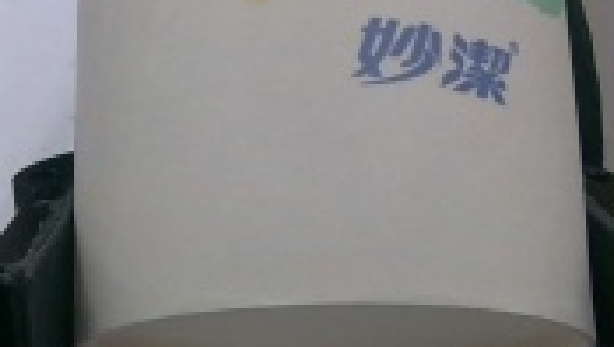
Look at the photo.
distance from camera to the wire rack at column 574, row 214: wire rack not found
the point at column 215, row 120 to the cup at column 324, row 96 dist: 10 mm
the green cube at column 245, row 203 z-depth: not found
